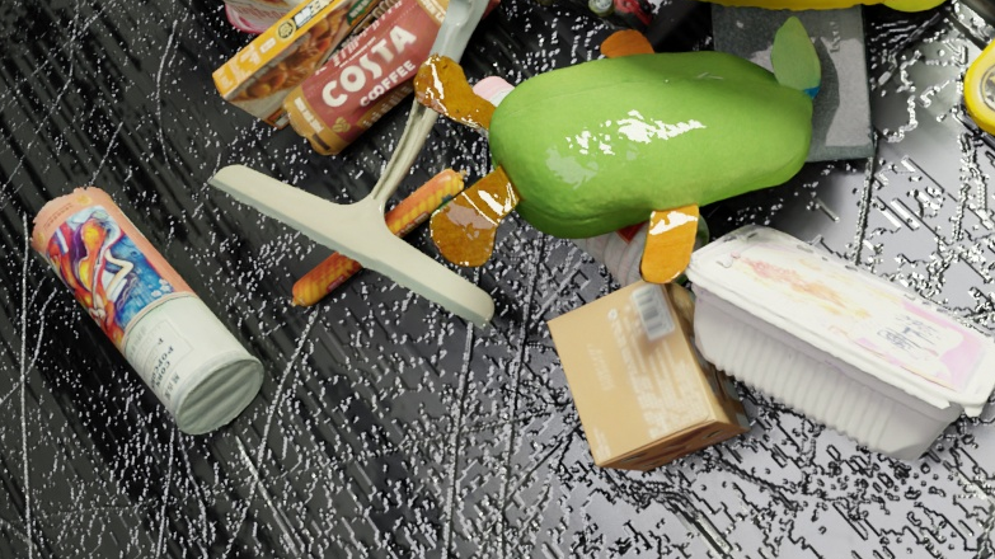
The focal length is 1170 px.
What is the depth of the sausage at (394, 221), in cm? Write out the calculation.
Opposite edges: (292, 303), (461, 174)
Real size across the view: about 15.4 cm
Apparent size = sqrt((461 - 292)^2 + (303 - 174)^2) = 213 px
Distance = focal length * real size / apparent size = 1170 * 15.4 / 213 = 84.6 cm
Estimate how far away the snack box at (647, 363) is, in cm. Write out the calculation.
Opposite edges: (612, 291), (677, 458)
Real size across the view: about 10.9 cm
Apparent size = sqrt((677 - 612)^2 + (458 - 291)^2) = 179 px
Distance = focal length * real size / apparent size = 1170 * 10.9 / 179 = 71.2 cm
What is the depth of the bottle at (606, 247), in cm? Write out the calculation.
Opposite edges: (475, 86), (705, 241)
Real size across the view: about 18.6 cm
Apparent size = sqrt((705 - 475)^2 + (241 - 86)^2) = 277 px
Distance = focal length * real size / apparent size = 1170 * 18.6 / 277 = 78.6 cm
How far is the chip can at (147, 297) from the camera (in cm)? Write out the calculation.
Opposite edges: (46, 203), (237, 416)
Real size across the view: about 21.6 cm
Apparent size = sqrt((237 - 46)^2 + (416 - 203)^2) = 286 px
Distance = focal length * real size / apparent size = 1170 * 21.6 / 286 = 88.4 cm
